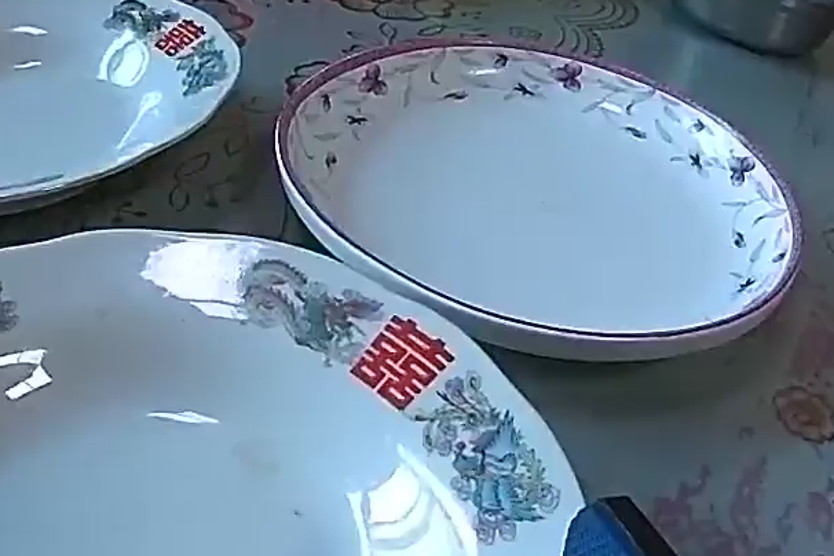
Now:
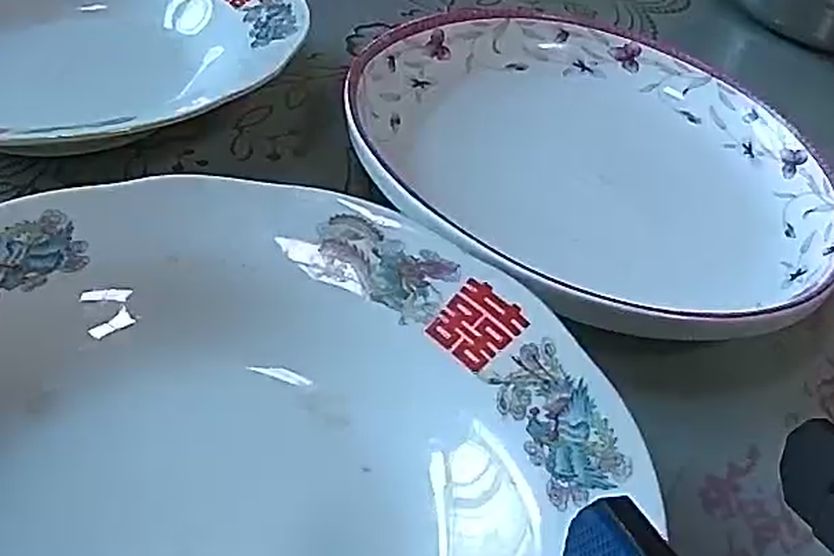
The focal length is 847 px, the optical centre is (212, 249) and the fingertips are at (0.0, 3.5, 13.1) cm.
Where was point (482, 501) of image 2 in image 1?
[409, 541]
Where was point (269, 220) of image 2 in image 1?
[195, 271]
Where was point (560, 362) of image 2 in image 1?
[485, 395]
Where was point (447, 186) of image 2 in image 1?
[380, 223]
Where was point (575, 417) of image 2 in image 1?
[502, 450]
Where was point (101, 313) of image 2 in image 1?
[15, 374]
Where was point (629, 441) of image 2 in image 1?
[557, 471]
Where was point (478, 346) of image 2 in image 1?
[403, 383]
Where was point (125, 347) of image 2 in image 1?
[55, 404]
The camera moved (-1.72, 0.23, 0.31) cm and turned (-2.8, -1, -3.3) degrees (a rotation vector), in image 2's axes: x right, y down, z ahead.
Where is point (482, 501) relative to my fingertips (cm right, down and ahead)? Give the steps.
In image 1: (409, 541)
Lens distortion: too large to triangulate
Estimated depth ≈ 18.2 cm
Right of the camera ≈ 6.2 cm
Down from the camera ≈ 5.8 cm
Offset = (right, down, depth) - fingertips = (6.2, 5.8, 18.2) - (0.0, 3.5, 13.1) = (6.2, 2.3, 5.1) cm
Between the fingers? no
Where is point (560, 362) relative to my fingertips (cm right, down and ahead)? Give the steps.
In image 1: (485, 395)
Lens distortion: too large to triangulate
Estimated depth ≈ 19.1 cm
Right of the camera ≈ 8.4 cm
Down from the camera ≈ 2.7 cm
Offset = (right, down, depth) - fingertips = (8.4, 2.7, 19.1) - (0.0, 3.5, 13.1) = (8.4, -0.8, 6.0) cm
Between the fingers? no
